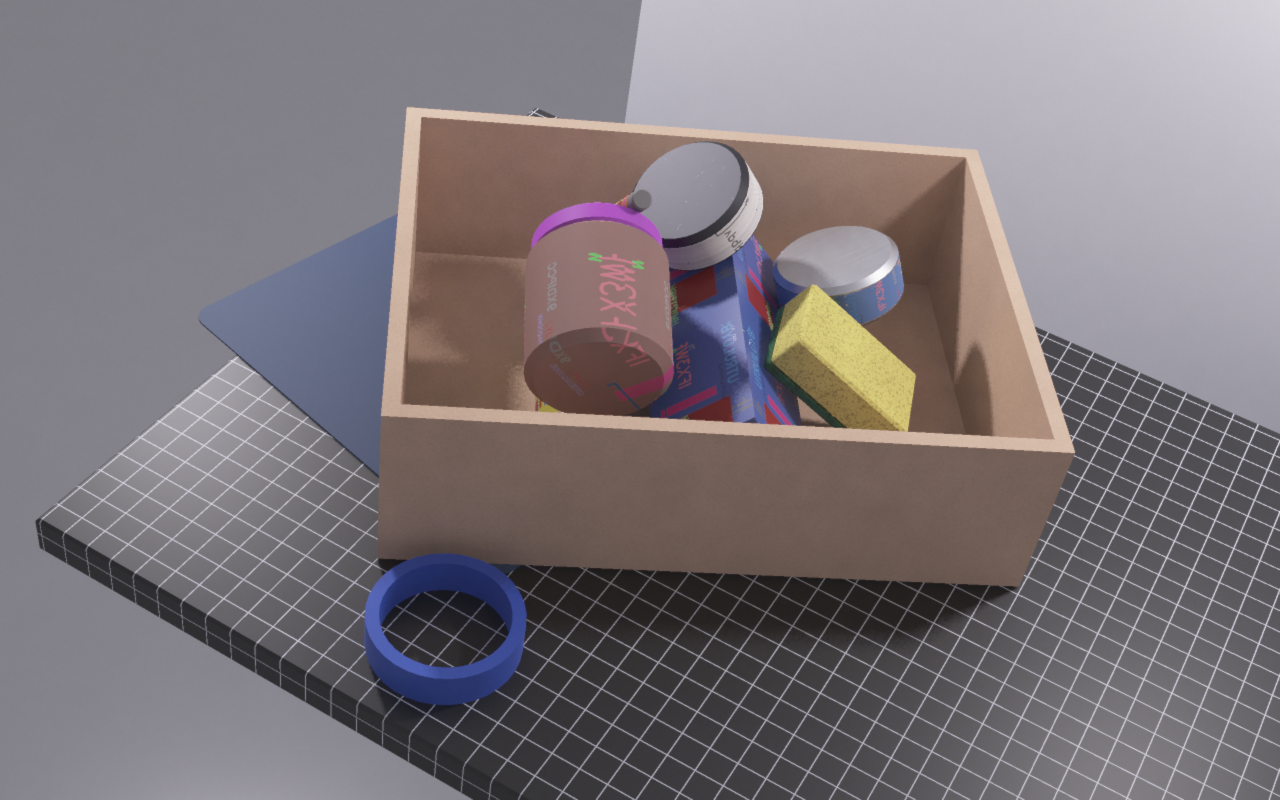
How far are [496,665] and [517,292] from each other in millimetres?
347

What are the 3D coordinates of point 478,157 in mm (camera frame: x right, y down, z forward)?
(-111, -167, 1194)

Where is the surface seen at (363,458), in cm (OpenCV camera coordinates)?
(-17.5, 3.7, 109.8)

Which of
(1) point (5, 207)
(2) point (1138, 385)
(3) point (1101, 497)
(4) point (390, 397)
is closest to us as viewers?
(4) point (390, 397)

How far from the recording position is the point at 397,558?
40.99 inches

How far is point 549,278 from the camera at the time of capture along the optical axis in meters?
1.03

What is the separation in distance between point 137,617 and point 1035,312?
3.466 ft

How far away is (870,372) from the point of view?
109.7 cm

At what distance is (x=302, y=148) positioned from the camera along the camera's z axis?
261.1 cm

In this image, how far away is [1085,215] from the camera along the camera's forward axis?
143.3 cm

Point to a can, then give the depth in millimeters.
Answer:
(702,203), 1114 millimeters

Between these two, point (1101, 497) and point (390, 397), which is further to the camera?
point (1101, 497)

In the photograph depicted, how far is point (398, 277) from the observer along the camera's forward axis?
1045 millimetres

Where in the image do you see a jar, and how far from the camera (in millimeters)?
(597, 311), 1005 millimeters

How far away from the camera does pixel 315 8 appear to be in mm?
2896

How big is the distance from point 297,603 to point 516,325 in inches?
11.11

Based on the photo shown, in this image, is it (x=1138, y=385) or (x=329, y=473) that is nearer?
(x=329, y=473)

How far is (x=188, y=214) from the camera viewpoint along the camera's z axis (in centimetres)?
246.6

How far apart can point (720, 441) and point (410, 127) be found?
0.34 metres
